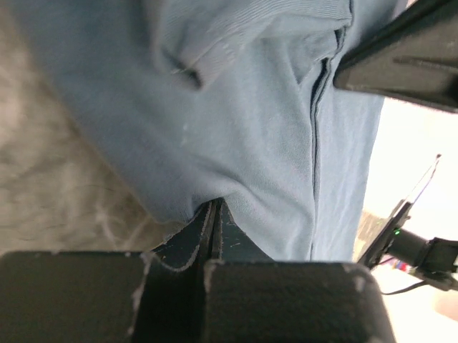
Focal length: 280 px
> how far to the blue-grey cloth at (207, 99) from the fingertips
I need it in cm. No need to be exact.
Approximately 6 cm.
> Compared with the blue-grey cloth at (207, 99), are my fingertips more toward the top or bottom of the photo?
Bottom.
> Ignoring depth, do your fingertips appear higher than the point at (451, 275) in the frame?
Yes.
